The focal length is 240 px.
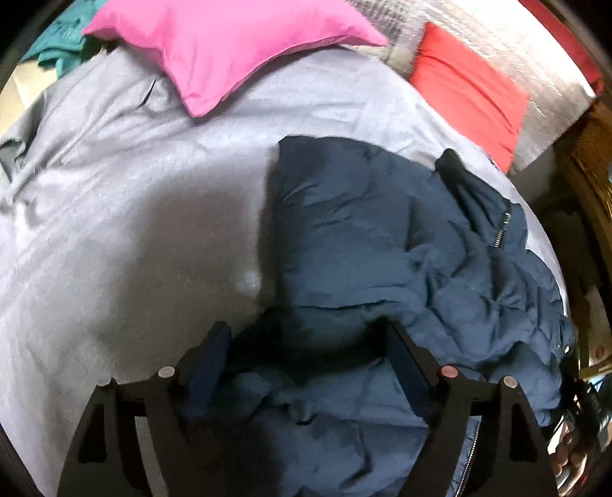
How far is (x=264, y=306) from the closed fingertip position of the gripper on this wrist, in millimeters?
31

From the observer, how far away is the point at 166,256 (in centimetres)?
13.9

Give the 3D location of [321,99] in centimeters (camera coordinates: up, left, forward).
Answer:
(22.0, -2.1, 26.1)

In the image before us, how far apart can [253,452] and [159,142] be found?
25.4cm

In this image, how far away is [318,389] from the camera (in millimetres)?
104

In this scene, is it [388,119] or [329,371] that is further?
[388,119]

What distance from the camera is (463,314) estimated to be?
0.119 meters

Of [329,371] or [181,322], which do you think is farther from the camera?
[181,322]

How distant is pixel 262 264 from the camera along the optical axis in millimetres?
157

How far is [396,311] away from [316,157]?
11.2 cm

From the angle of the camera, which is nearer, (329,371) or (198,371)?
(198,371)

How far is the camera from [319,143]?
0.528 feet

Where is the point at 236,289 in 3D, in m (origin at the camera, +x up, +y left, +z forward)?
(-0.018, 0.044, 0.145)

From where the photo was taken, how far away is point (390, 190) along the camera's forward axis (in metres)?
0.159

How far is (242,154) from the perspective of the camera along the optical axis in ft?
0.633

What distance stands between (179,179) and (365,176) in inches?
5.78

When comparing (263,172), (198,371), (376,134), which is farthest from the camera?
(376,134)

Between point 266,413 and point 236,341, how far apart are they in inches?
1.74

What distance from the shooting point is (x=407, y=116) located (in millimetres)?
300

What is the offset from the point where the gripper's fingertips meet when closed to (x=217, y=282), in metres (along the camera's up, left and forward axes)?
(0.021, 0.057, 0.012)

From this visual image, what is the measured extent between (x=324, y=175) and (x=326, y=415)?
146 millimetres

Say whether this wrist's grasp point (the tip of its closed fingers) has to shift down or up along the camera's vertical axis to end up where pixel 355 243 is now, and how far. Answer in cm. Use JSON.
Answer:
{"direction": "up", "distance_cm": 4.5}

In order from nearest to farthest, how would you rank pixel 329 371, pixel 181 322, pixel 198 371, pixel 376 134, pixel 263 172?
pixel 198 371
pixel 329 371
pixel 181 322
pixel 263 172
pixel 376 134

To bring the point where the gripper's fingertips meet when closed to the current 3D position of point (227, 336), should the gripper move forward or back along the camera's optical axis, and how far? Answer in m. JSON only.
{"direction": "back", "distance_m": 0.025}

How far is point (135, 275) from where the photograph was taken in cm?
12.7

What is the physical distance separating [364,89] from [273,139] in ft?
0.623

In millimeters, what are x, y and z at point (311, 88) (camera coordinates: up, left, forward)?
(237, -8, 256)
